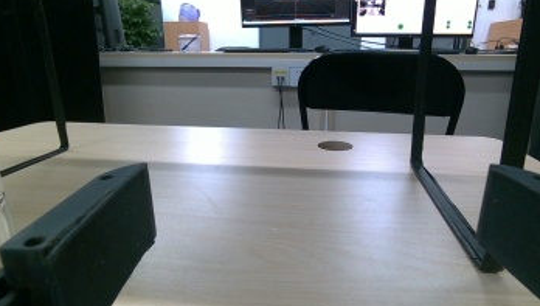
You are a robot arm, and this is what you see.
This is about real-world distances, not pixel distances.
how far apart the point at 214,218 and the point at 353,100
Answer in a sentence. The actual distance between the point at 214,218 and the point at 353,100 is close to 0.727m.
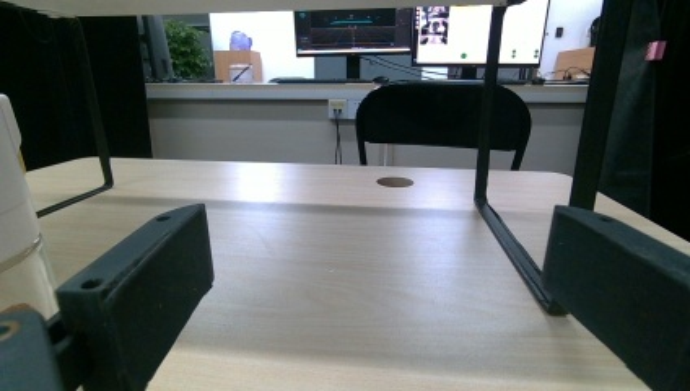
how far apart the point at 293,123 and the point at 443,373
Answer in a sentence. The actual distance between the point at 293,123 and the point at 443,373 is close to 1.498m.
